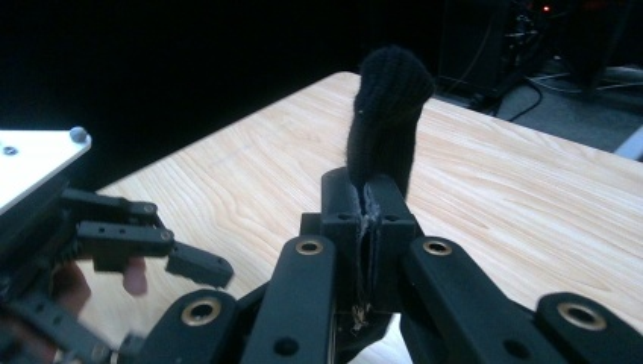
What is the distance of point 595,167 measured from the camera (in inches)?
14.37

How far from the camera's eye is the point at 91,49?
24.79 inches

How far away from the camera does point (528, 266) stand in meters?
0.286

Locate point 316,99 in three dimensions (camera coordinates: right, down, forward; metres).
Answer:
(-0.008, -0.146, 0.585)

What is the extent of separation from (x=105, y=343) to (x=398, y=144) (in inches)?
6.72

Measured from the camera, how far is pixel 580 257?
11.24 inches

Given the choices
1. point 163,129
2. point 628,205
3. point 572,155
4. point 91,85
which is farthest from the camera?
point 163,129

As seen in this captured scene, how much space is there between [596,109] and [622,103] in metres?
0.116

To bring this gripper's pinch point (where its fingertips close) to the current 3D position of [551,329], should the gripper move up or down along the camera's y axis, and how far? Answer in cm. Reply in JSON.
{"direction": "down", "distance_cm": 1.7}

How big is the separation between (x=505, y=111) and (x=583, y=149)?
132.7cm

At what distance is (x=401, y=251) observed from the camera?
0.076 metres

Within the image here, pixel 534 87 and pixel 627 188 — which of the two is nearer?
pixel 627 188

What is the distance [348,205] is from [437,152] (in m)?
0.369

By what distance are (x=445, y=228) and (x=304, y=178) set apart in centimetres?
17.9

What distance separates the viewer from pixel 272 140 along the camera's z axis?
501mm

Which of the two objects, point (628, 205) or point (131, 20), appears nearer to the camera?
point (628, 205)

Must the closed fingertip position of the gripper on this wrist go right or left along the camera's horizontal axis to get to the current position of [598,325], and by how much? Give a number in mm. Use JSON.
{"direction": "right", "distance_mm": 36}

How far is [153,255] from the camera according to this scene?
7.71 inches

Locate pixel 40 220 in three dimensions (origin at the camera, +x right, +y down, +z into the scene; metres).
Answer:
(-0.139, 0.019, 0.162)

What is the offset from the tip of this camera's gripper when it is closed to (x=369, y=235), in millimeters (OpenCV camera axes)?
(4, 7, -27)

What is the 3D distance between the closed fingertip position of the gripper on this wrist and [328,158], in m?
0.334

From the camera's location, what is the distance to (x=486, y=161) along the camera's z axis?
15.62 inches

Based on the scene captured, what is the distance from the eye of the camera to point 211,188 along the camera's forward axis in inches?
16.98

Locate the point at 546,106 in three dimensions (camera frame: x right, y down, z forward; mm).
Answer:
(1061, -351, 1538)

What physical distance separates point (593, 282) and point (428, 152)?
216 mm

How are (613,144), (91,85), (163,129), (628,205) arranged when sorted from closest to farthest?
(628,205), (91,85), (163,129), (613,144)

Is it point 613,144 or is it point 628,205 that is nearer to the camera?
point 628,205
